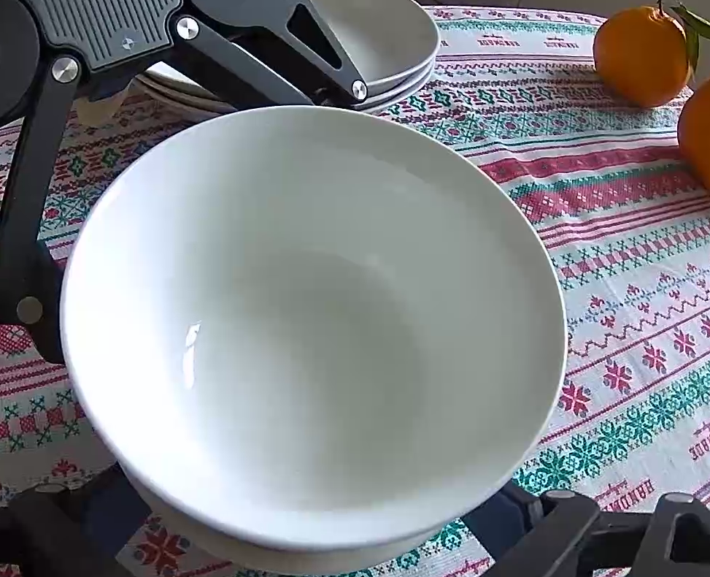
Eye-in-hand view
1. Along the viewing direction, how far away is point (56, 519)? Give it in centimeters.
About 7.4 cm.
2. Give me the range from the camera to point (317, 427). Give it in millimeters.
About 129 mm.
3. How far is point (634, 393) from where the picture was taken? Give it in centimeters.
About 22.0 cm.
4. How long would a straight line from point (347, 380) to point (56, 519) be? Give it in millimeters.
About 80 mm.
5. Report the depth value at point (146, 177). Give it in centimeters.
About 11.4 cm.
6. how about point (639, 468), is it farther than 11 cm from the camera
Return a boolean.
True
